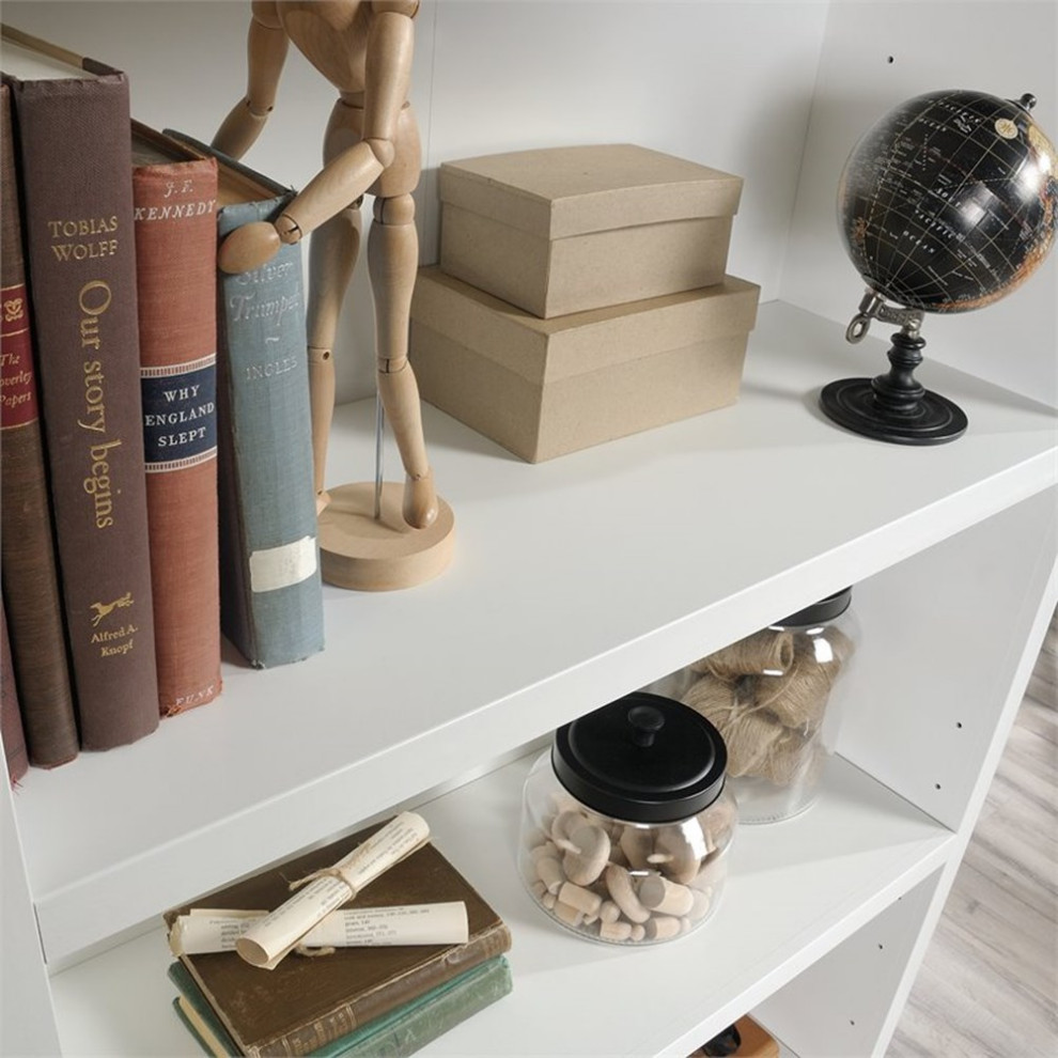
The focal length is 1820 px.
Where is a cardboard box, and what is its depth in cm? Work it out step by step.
Position in the image: (577, 363)
Endpoints: (417, 367), (744, 357)
Span in the image = sqrt((744 - 417)^2 + (367 - 357)^2) = 327 px
True span ≈ 17.2 cm
Distance = focal length * true span / span in the image = 1820 * 17.2 / 327 = 95.7 cm
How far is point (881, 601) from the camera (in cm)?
119.8
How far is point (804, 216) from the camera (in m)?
1.194
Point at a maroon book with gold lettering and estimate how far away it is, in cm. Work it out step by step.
Position in the image: (180, 407)
Endpoints: (167, 138), (188, 706)
Span in the image = sqrt((188 - 167)^2 + (706 - 138)^2) = 568 px
True span ≈ 21.3 cm
Distance = focal length * true span / span in the image = 1820 * 21.3 / 568 = 68.2 cm
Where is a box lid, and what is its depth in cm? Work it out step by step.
Position in the image: (578, 329)
Endpoints: (418, 323), (755, 323)
Span in the image = 755 - 418 = 337 px
True span ≈ 17.5 cm
Distance = focal length * true span / span in the image = 1820 * 17.5 / 337 = 94.5 cm
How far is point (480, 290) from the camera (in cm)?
96.1
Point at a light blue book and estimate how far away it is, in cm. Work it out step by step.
Position in the image: (265, 438)
Endpoints: (248, 169), (274, 665)
Span in the image = sqrt((274 - 248)^2 + (665 - 169)^2) = 497 px
True span ≈ 19.6 cm
Distance = focal length * true span / span in the image = 1820 * 19.6 / 497 = 71.8 cm
